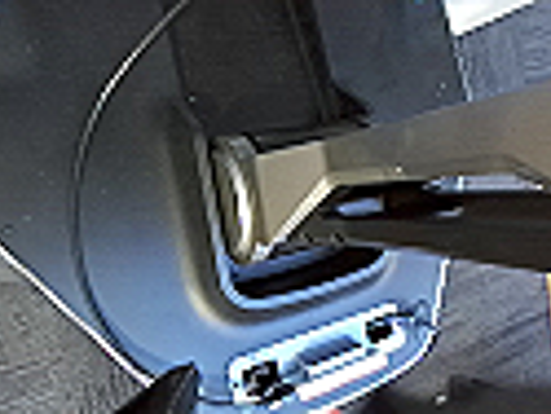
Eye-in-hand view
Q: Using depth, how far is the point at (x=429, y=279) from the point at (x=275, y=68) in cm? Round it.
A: 34 cm
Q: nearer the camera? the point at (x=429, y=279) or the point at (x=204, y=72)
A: The point at (x=204, y=72)
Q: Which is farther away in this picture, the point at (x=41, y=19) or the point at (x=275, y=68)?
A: The point at (x=275, y=68)
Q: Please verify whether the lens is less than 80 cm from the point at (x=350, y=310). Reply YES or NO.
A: YES
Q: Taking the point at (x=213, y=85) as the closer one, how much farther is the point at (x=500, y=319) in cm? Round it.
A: 70 cm
